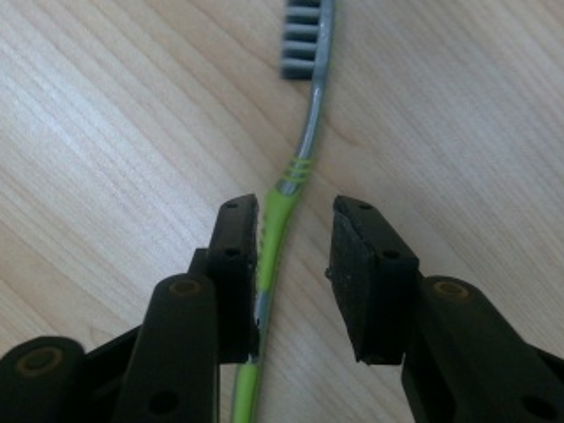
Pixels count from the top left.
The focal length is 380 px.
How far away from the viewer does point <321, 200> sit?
148 millimetres
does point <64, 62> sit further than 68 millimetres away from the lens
yes
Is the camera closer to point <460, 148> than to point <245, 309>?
no
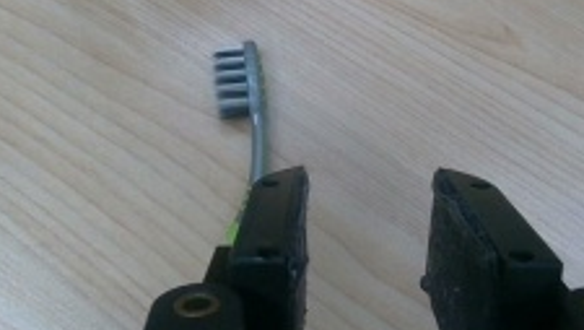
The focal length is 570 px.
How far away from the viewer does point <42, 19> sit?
221 millimetres
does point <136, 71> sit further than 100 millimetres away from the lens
yes
